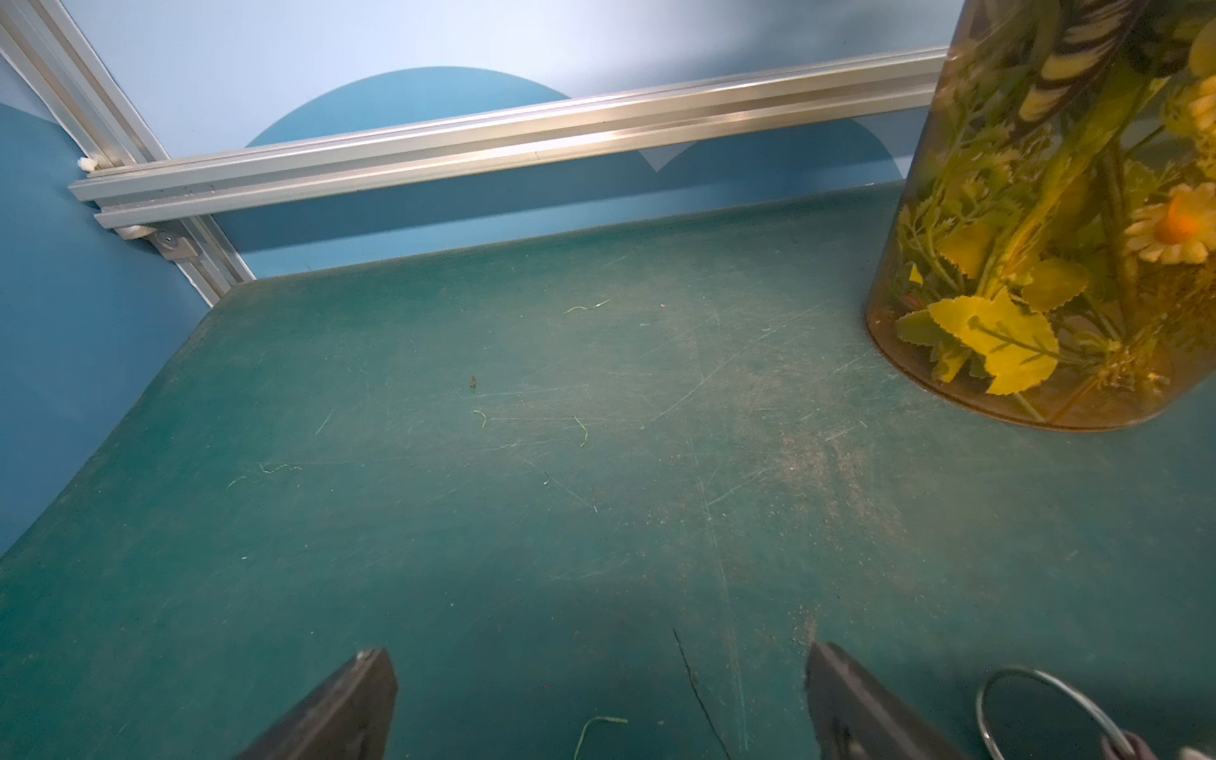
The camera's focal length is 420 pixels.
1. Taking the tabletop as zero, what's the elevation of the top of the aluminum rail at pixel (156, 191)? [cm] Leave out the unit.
9.1
